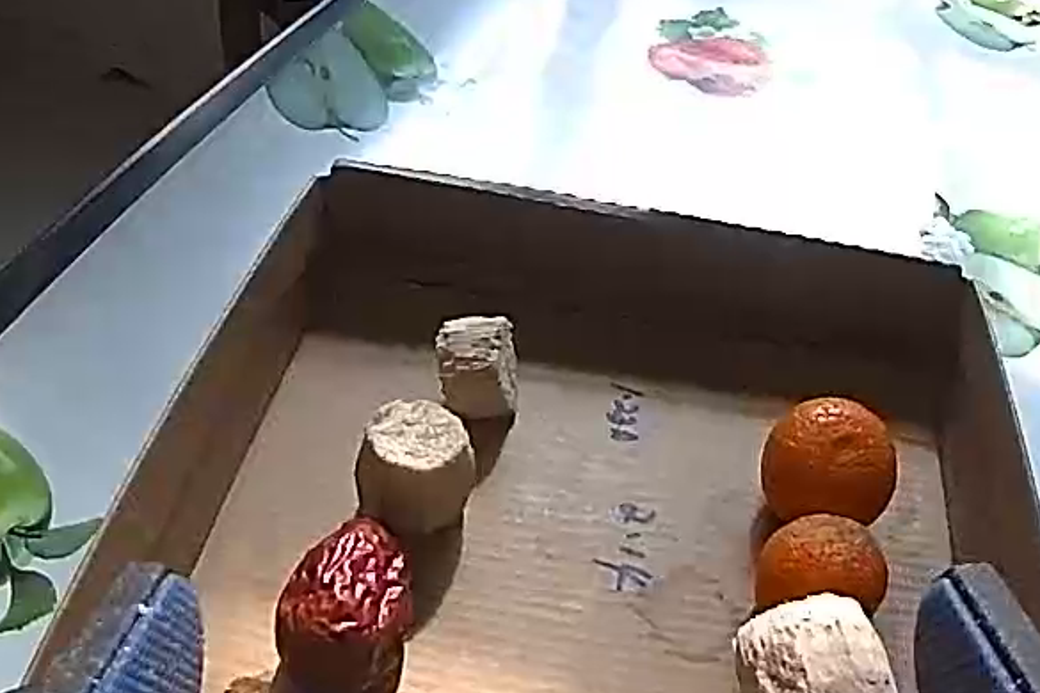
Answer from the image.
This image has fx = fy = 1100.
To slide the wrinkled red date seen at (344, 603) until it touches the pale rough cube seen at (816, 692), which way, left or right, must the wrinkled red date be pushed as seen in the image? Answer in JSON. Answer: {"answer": "right"}
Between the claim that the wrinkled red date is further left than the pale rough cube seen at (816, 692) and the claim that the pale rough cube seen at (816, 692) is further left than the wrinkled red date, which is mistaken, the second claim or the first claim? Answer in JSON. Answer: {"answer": "the second claim"}
